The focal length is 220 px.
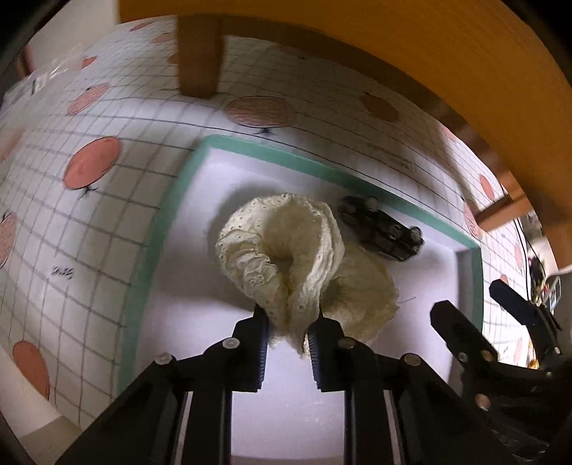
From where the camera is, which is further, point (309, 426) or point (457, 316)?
point (309, 426)

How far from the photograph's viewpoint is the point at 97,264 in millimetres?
117

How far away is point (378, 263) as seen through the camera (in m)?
0.126

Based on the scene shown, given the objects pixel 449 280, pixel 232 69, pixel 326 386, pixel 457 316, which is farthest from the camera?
pixel 232 69

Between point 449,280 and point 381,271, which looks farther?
point 449,280

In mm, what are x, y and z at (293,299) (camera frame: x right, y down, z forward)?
(4, 25, 99)

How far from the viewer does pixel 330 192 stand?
0.547 ft

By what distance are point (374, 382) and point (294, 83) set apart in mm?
301

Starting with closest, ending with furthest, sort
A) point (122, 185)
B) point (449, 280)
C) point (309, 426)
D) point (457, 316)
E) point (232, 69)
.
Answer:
point (457, 316) → point (309, 426) → point (122, 185) → point (449, 280) → point (232, 69)

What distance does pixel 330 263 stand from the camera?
10.5 centimetres

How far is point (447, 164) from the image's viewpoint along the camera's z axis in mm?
260

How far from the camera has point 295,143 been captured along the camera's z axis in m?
0.186

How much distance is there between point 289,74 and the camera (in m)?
0.229

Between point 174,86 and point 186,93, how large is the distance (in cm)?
3.2

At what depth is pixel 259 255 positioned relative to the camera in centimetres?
11.1

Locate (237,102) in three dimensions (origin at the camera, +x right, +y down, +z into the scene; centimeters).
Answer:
(-4.9, -14.9, 19.0)

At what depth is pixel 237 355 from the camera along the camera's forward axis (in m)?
0.072

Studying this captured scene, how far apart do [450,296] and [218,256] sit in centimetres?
22.7

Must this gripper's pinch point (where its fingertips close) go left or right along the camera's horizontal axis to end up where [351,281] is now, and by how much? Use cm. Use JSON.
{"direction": "right", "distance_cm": 4.0}

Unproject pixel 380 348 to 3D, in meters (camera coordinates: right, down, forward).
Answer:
(0.075, 0.081, 0.147)

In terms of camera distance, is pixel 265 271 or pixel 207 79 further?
pixel 207 79

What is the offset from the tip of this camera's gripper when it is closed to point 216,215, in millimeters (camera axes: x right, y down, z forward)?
(-47, -55, 16)

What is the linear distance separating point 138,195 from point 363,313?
0.180 metres

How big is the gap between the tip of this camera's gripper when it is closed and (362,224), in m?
0.076

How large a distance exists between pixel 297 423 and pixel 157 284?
136 millimetres

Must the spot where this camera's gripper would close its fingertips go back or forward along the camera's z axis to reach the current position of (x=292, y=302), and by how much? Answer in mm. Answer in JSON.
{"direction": "back", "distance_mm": 31}

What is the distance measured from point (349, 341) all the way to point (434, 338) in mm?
153
